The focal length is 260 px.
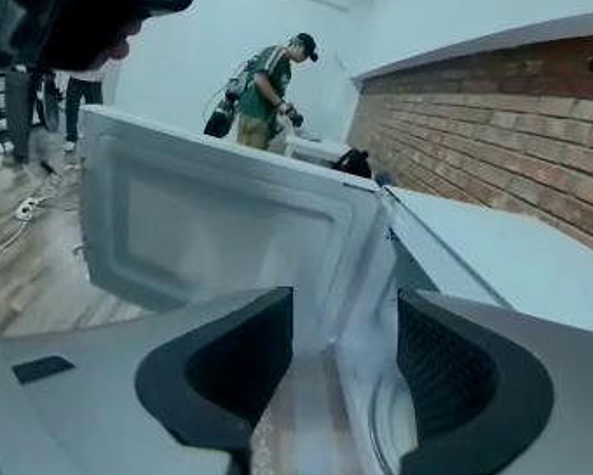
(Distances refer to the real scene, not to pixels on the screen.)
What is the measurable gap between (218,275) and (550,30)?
82.6 cm

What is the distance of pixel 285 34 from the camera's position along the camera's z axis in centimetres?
207.7

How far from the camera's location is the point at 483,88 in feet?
2.151

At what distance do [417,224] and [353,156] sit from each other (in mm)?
1168

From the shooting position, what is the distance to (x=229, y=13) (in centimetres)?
197.6

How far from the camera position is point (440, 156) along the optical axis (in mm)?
917

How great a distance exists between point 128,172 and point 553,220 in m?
0.782

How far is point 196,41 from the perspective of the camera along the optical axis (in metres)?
2.121

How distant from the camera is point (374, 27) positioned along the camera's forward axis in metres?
1.615

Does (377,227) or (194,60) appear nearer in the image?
(377,227)

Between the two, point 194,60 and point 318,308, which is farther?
point 194,60

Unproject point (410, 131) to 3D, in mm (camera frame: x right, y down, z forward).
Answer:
(587, -530, 1188)

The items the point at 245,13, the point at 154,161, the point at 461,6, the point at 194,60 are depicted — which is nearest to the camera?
the point at 154,161

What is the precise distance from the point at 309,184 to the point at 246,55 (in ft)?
8.676

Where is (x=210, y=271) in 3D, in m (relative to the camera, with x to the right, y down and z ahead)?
(-0.100, 0.041, 0.316)

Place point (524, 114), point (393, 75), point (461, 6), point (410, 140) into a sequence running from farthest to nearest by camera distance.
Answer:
point (393, 75), point (410, 140), point (461, 6), point (524, 114)

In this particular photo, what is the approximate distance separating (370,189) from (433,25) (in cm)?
109.5

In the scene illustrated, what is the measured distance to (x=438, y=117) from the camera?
940 millimetres

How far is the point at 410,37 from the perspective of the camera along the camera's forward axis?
0.967 metres

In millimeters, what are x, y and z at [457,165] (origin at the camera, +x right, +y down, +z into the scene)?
(577, -237, 802)

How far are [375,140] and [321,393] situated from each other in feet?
5.517

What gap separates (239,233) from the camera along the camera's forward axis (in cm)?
28.6
